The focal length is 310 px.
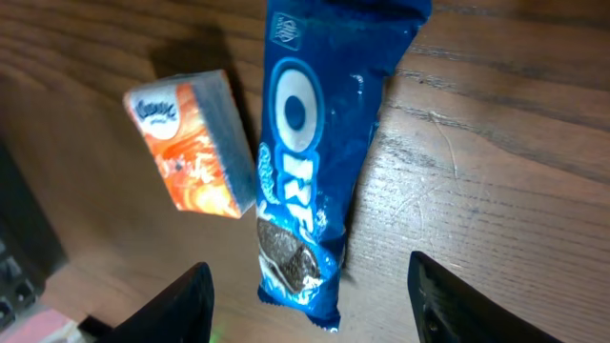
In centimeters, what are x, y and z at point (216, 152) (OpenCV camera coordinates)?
(-3.9, -0.8, 14.3)

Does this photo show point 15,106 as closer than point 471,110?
No

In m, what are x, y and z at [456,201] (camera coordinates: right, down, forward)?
(0.069, 0.014, 0.139)

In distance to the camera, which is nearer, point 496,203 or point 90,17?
point 496,203

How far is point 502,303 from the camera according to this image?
0.154 m

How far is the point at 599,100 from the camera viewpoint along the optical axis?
0.101 metres

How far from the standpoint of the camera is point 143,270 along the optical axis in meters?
0.312

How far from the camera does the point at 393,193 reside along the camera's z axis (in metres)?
0.150

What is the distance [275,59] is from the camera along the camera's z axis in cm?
10.8

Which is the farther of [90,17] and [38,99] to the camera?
[38,99]

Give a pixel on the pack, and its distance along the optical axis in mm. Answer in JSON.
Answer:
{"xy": [315, 171], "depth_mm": 117}

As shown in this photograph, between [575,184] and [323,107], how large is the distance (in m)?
0.100

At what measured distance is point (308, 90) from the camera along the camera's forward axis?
104 mm

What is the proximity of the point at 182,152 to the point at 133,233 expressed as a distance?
0.578 ft

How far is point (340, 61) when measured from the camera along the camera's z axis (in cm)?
9.7

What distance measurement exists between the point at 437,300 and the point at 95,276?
17.00 inches

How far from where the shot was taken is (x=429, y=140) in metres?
0.131

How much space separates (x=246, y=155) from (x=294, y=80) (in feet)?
0.214
